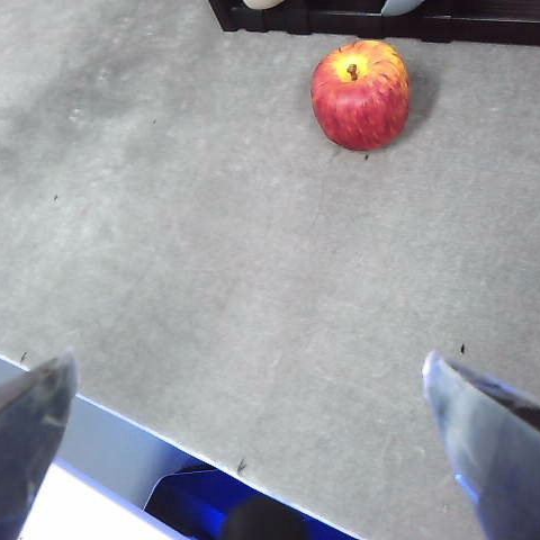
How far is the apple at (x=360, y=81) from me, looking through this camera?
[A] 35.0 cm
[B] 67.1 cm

A

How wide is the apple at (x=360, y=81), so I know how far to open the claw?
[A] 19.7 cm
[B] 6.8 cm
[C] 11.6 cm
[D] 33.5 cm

B

